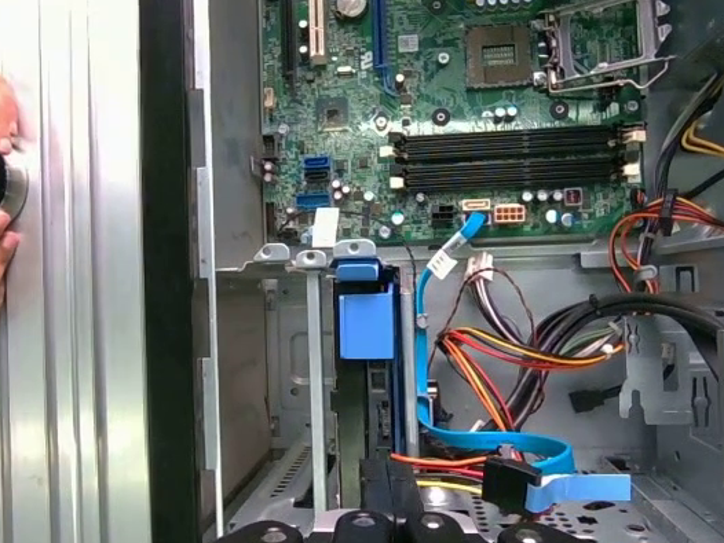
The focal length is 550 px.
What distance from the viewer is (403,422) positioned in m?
0.229

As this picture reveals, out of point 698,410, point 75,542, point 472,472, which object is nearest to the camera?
point 472,472

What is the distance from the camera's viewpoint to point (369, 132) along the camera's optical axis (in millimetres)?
366

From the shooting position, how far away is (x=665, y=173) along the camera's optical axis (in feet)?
1.108

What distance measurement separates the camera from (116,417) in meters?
0.401

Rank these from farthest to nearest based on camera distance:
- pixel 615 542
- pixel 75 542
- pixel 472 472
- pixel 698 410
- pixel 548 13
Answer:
pixel 75 542
pixel 548 13
pixel 698 410
pixel 615 542
pixel 472 472

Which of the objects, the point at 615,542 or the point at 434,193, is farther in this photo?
the point at 434,193

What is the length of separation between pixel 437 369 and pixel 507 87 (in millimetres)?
192

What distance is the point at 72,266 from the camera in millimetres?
407

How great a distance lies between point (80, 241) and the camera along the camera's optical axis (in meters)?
0.407

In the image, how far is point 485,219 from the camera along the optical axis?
34.9 centimetres

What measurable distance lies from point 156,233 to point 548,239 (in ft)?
0.827

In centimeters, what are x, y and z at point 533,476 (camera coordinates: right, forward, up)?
(4.9, 15.6, -5.9)

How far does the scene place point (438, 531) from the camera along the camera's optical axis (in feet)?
0.362

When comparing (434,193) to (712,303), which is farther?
(434,193)

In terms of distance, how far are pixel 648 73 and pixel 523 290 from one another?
0.153 m

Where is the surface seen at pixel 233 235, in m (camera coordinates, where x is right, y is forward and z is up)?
(-0.076, 0.319, 0.021)

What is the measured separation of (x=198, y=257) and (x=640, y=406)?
25.2 cm

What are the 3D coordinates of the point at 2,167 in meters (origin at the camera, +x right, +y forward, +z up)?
(-0.268, 0.396, 0.078)

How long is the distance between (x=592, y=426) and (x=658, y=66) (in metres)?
0.230

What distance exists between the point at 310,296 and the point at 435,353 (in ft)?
0.549

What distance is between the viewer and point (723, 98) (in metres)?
0.352

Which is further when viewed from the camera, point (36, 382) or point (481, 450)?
point (36, 382)
